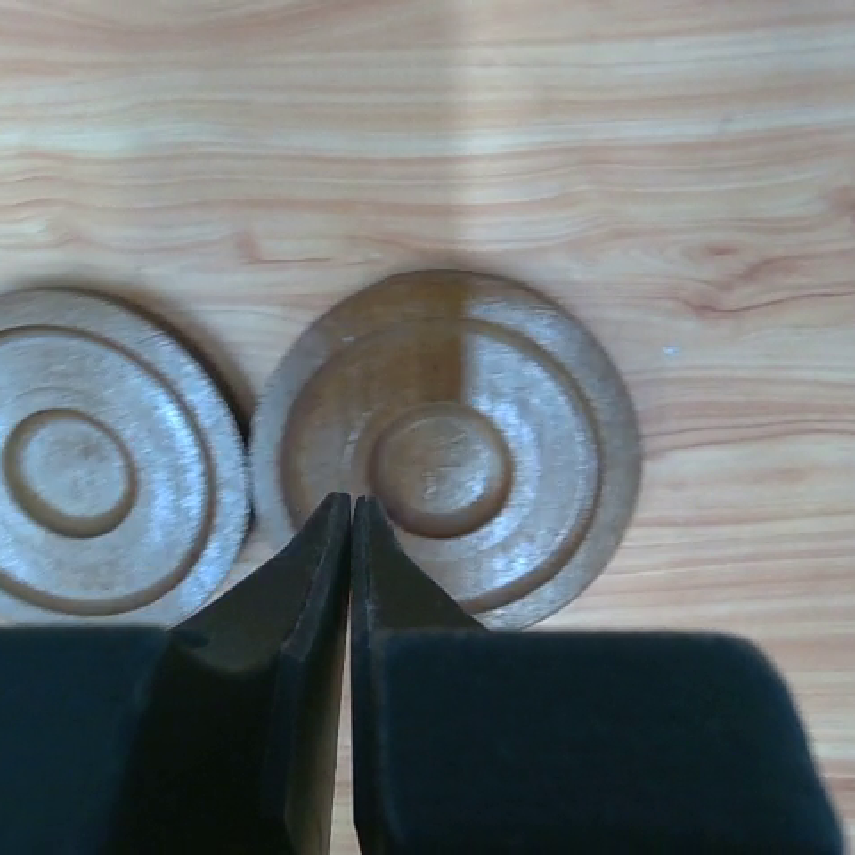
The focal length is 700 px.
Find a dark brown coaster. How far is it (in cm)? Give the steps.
Location: (447, 392)
Edge pixels: (279, 369), (633, 504)
Apparent size = sqrt((633 - 279)**2 + (504 - 369)**2) = 379 px
Actual size ~ 10.7 cm
Distance = focal length * actual size / apparent size = 700 * 10.7 / 379 = 19.8 cm
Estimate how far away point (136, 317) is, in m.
0.19
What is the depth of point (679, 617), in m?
0.21
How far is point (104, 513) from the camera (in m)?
0.21
